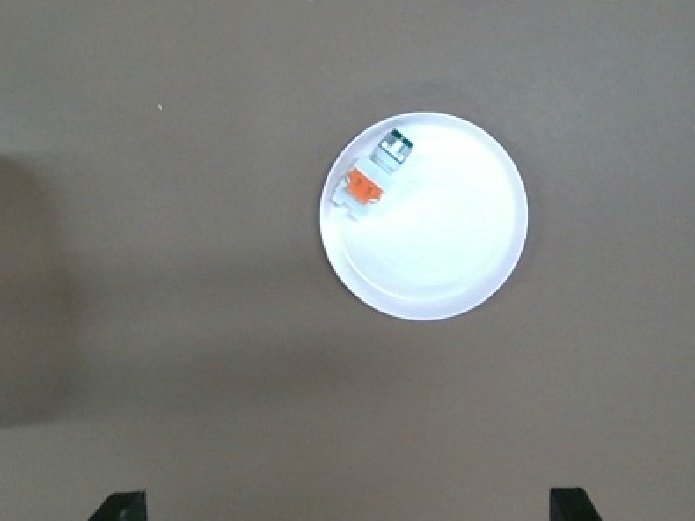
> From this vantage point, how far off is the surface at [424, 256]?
Roughly 24.4 inches
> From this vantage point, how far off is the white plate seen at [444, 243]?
Roughly 24.3 inches
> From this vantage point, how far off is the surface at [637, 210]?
Roughly 23.6 inches
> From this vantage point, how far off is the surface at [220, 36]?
Roughly 24.1 inches
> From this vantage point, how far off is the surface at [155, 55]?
Roughly 24.4 inches
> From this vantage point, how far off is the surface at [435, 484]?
Roughly 25.4 inches
